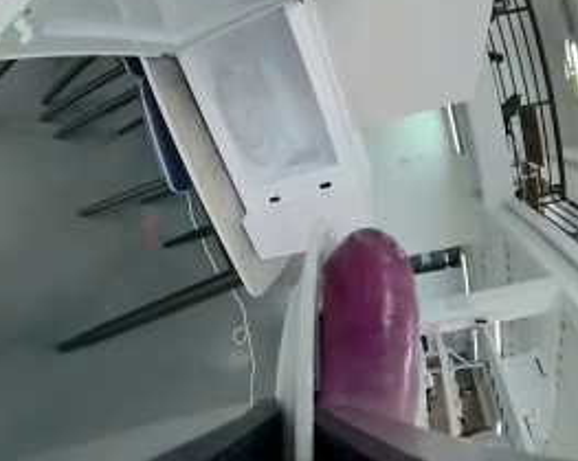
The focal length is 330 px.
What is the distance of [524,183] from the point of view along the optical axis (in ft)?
14.603

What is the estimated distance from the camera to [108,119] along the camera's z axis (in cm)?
127.1

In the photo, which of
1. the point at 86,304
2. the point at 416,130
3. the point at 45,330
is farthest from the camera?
the point at 416,130

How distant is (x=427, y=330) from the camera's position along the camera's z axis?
2.992m

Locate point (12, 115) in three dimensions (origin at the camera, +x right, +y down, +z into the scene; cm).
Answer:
(-88.5, -38.0, 86.5)

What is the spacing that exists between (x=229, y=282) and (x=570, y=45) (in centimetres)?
690.1

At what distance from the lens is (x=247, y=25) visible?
50.4 cm

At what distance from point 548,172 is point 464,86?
2.559 m

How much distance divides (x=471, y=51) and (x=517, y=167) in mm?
2482

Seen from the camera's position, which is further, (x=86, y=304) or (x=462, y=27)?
(x=462, y=27)

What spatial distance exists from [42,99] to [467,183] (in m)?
5.755

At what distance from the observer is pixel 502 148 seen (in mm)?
4397

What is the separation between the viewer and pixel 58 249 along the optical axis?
38.01 inches

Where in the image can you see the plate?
(295,345)

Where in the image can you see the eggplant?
(372,328)

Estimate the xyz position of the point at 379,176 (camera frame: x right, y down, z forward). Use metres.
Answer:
(1.556, -0.944, 5.612)

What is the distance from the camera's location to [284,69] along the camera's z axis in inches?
21.14

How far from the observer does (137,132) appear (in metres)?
1.425

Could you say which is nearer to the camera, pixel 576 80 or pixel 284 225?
pixel 284 225
